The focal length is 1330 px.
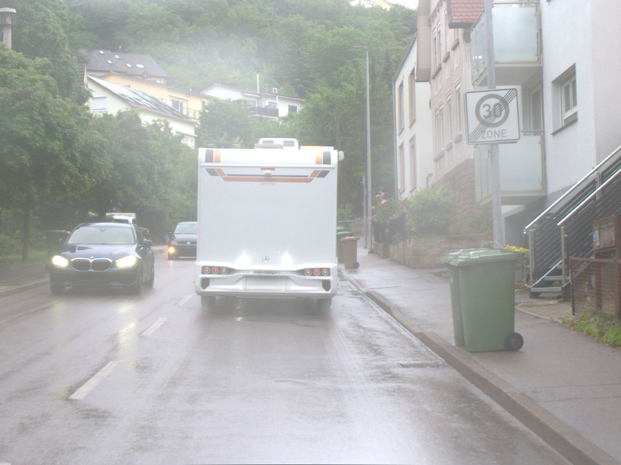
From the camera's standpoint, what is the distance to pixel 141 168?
54.9 metres

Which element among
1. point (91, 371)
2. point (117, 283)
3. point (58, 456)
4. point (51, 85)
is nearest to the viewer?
point (58, 456)

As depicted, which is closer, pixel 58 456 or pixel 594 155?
pixel 58 456

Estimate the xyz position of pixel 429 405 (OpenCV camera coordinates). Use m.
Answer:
(0.98, 1.42, 10.94)

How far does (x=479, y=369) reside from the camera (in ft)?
41.8

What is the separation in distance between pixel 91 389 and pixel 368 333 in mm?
6994

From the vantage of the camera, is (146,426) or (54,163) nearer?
(146,426)

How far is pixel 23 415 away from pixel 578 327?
8346 millimetres

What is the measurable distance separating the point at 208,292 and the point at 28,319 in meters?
2.73

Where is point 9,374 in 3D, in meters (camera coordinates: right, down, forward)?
(-2.94, 1.39, 12.95)

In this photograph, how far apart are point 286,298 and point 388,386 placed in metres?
8.34

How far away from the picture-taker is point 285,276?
20343 mm

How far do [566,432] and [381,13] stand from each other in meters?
12.8

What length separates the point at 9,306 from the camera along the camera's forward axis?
22646mm

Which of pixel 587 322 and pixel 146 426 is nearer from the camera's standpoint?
pixel 146 426

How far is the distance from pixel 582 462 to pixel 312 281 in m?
12.4

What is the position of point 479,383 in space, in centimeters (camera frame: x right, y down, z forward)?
(157, 141, 1243)

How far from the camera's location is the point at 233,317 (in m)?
20.5

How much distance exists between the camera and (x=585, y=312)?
17.0 m

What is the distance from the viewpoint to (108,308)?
870 inches

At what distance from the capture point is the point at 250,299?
20.4 m

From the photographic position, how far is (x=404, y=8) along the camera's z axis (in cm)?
2082

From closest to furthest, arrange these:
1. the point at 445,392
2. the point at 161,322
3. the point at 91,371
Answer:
the point at 445,392
the point at 91,371
the point at 161,322
